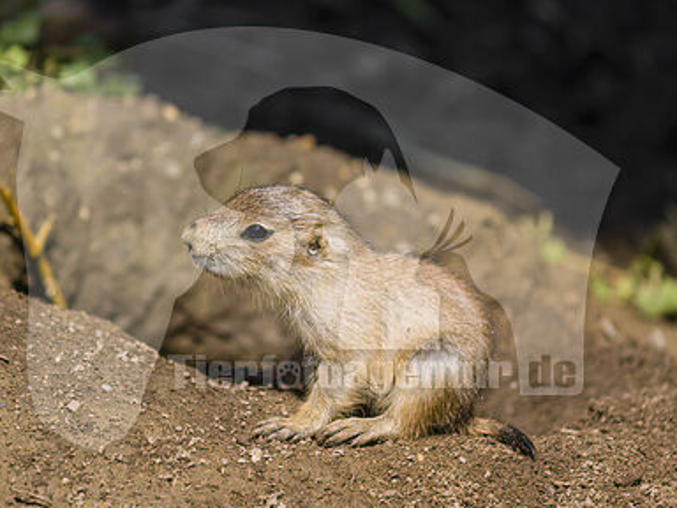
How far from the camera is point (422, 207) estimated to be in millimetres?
4643

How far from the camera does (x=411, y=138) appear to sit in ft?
20.5

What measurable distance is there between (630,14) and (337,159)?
3524 millimetres

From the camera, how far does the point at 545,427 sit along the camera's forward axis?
3.63 meters

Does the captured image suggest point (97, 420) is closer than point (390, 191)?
Yes

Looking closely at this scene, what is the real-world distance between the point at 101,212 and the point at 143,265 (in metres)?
0.32

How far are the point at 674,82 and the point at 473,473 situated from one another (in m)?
4.82

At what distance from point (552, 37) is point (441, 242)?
3.64m

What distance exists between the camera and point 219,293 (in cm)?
465

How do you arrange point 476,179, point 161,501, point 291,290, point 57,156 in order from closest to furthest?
point 161,501 → point 291,290 → point 57,156 → point 476,179

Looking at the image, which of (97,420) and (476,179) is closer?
(97,420)

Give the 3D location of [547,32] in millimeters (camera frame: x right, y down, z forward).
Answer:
(1539, -1632, 7124)

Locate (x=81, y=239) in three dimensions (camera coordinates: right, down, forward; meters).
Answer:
(-1.21, -0.07, 4.44)

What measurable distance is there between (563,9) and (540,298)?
136 inches

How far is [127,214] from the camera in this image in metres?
4.53

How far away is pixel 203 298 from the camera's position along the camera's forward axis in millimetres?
4687

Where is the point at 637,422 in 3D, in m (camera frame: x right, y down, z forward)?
(1.08, 0.61, 3.49)

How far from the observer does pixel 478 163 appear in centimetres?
621

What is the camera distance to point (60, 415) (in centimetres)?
299

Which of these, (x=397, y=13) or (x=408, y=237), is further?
(x=397, y=13)

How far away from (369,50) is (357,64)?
0.14m

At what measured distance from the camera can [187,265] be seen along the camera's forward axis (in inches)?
178

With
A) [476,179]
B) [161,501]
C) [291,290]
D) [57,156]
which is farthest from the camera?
[476,179]
